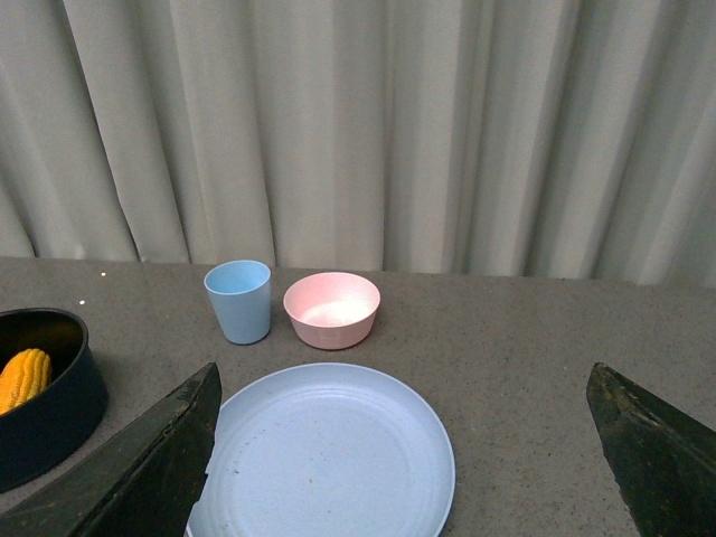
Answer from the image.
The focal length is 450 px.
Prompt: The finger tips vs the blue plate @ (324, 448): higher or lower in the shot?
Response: Higher

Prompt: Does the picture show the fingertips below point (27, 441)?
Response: No

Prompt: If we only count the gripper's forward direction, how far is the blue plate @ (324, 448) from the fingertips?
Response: 19.8 cm

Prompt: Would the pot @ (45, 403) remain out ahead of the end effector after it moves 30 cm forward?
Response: No

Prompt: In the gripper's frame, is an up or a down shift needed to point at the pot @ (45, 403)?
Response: Down

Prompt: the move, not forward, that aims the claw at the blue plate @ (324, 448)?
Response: Left 4.0 cm, down 27.4 cm

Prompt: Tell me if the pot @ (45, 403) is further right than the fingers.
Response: No

